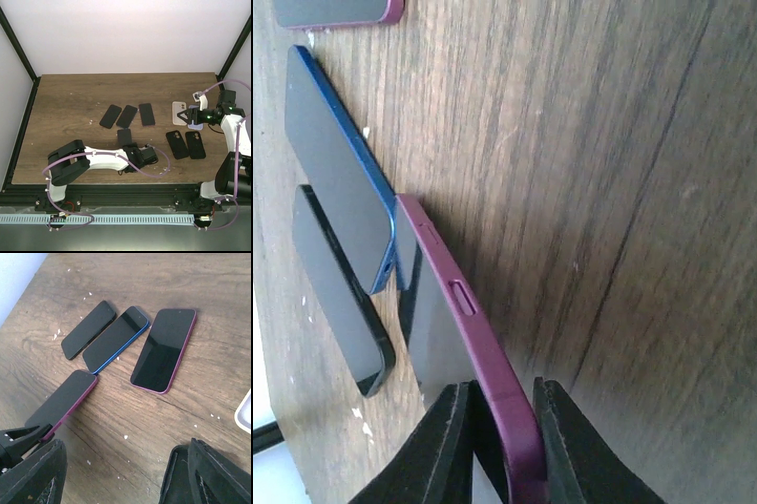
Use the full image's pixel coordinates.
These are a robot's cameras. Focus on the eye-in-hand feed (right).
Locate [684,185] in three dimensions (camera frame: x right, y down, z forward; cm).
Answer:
(4.2, -1.6, 9.6)

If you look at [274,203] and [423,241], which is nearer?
[423,241]

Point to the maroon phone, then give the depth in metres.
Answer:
(465,309), 0.103 metres

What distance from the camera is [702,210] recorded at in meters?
0.094

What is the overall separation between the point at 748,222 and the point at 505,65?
0.281 feet

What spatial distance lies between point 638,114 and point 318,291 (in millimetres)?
276

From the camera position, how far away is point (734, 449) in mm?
99

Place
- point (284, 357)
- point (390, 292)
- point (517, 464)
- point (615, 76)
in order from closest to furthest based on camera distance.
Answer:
point (517, 464)
point (615, 76)
point (390, 292)
point (284, 357)

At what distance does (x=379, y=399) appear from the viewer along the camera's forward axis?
0.920 feet

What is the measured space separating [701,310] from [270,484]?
789mm

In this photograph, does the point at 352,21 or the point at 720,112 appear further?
the point at 352,21

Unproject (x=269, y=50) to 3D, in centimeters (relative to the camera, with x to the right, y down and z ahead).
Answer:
(-18.0, -15.4, 31.0)

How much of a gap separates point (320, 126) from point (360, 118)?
0.037 metres

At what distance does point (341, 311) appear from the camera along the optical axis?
27.5cm

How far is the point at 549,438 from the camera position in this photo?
0.225 ft

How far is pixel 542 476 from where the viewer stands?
0.070 m

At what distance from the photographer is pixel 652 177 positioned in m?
0.101

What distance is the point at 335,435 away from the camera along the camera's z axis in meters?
0.396
